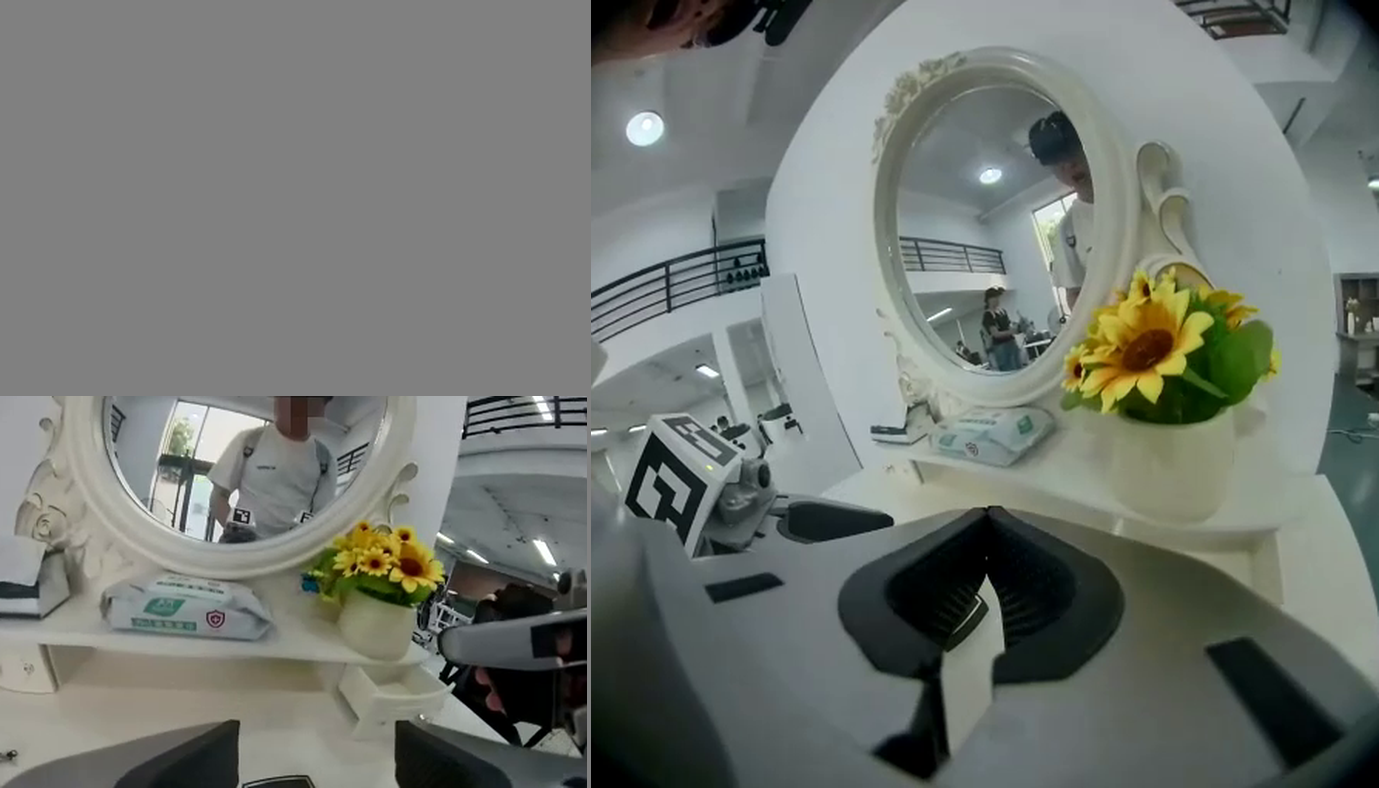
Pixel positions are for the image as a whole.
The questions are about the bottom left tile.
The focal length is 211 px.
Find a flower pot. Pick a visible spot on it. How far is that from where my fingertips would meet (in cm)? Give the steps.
Where the fingertips would meet: pixel (334, 719), depth ≈ 11.0 cm
Flower pot: pixel (374, 628), depth ≈ 27.4 cm
Forward = object depth − fingertip depth = 27.4 − 11.0 = 16.4 cm
Right of the fingertips ≈ 6.4 cm
Down from the fingertips ≈ -4.5 cm
Total distance = √(forward² + right² + down²) = √(16.4² + 6.4² + (-4.5)²) = 18.2 cm
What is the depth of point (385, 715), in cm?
23.8
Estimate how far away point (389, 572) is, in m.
0.234
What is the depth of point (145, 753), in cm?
4.3
